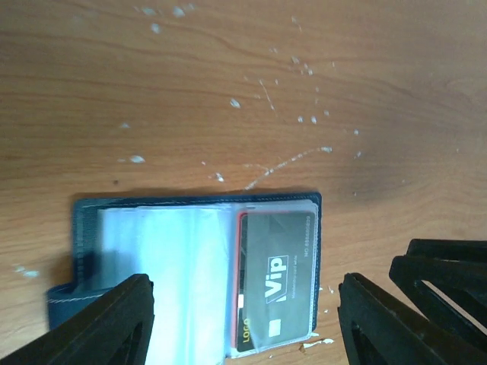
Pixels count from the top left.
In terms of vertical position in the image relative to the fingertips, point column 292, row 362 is further down.
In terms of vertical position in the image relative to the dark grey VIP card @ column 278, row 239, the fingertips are further down.
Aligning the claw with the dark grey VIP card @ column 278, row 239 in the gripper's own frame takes 2.1 cm right and 3.9 cm down.
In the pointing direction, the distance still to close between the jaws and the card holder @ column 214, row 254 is 6.7 cm.
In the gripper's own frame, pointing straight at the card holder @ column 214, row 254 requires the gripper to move down.
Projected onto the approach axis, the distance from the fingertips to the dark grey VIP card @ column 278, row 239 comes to 8.4 cm.
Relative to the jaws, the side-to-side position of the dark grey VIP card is 2.1 cm right.
